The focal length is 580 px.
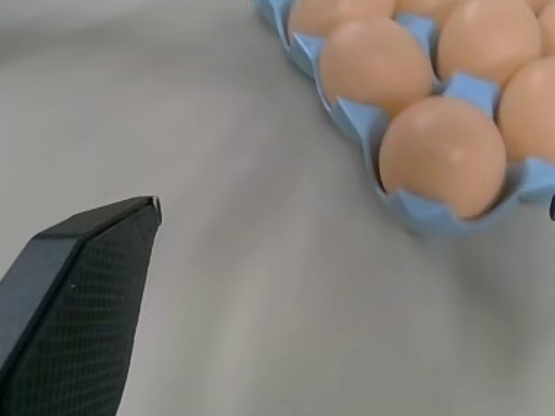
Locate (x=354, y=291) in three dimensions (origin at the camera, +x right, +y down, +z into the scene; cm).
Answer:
(2.4, 2.5, 17.7)

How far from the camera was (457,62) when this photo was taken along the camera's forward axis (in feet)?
0.703

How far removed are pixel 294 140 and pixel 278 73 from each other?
51 mm

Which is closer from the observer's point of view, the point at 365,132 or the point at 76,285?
the point at 76,285

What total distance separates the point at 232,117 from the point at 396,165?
0.095 m

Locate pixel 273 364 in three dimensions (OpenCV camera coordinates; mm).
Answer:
(-1, 42, 159)

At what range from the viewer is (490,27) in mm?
211

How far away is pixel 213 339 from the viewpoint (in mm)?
166

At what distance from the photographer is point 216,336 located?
16.7 cm

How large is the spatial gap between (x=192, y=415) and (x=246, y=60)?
179 mm

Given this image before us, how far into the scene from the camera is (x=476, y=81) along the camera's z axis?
0.202 meters

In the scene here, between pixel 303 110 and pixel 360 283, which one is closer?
pixel 360 283

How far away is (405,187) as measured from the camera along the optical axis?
17.2 centimetres

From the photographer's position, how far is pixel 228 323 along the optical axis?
0.169m

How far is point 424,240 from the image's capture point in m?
0.193

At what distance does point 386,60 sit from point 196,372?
0.393ft

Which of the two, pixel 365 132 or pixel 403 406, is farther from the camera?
pixel 365 132

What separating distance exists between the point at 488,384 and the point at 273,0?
18.1 centimetres

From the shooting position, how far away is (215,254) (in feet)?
0.622

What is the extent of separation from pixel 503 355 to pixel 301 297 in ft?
0.197

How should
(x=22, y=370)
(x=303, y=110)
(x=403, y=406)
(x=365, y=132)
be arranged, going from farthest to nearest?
(x=303, y=110) → (x=365, y=132) → (x=403, y=406) → (x=22, y=370)

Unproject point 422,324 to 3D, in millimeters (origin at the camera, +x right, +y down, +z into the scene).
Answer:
(43, 34, 168)

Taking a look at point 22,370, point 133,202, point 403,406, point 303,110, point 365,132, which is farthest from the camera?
point 303,110
